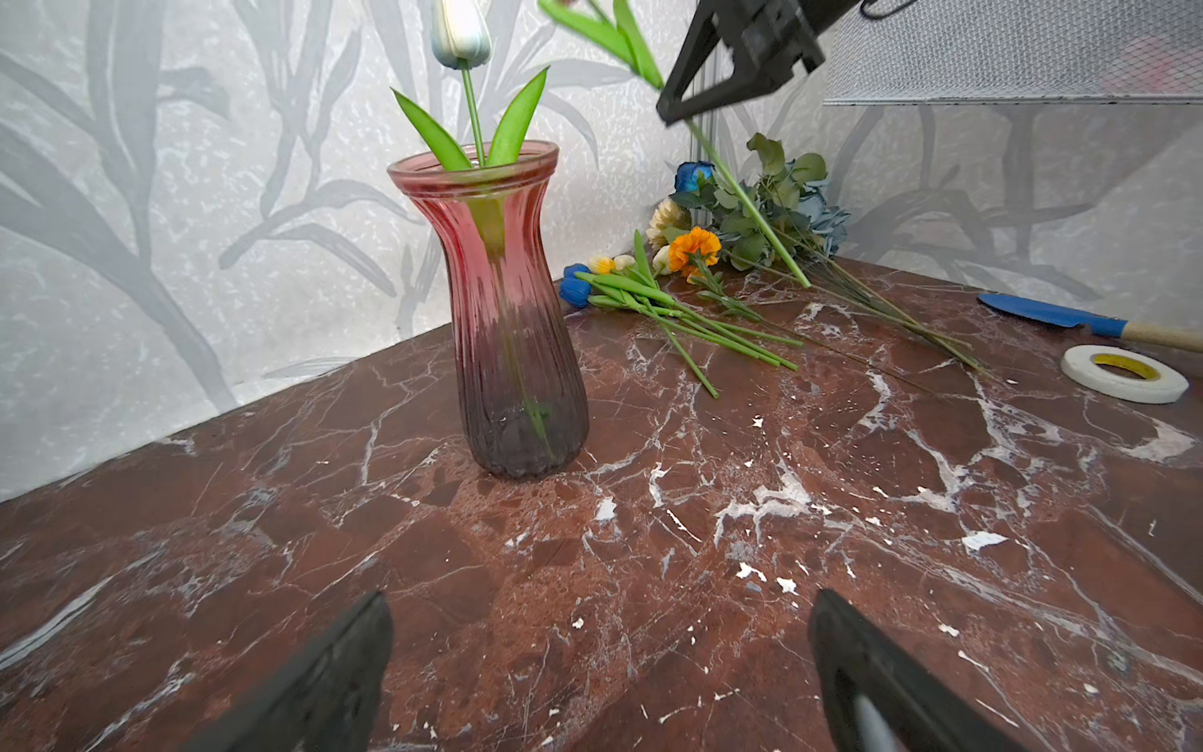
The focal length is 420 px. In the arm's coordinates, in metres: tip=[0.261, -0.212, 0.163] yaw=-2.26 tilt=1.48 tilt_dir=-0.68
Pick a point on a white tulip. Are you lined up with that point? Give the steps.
White tulip: pixel (459, 33)
Where the gripper would land, going straight down: below the image
Error right in the image ~ -0.069 m
Error up in the image ~ 0.260 m
Image right, in the arm's axes = (cos(yaw), sin(yaw)) = (cos(-2.26), sin(-2.26)) = (-0.636, -0.772)
Image up, in the arm's axes = (-sin(yaw), cos(yaw)) = (0.772, -0.636)
Move = error right * image right + error up * image up = -0.069 * (-0.636, -0.772) + 0.260 * (0.772, -0.636) = (0.245, -0.112) m
New position = tip + move = (0.261, -0.212) + (0.245, -0.112) = (0.506, -0.324) m
Length of the move = sqrt(0.245**2 + (-0.112)**2) = 0.269 m
Lined up (within 0.02 m)? 0.269 >= 0.02, so no
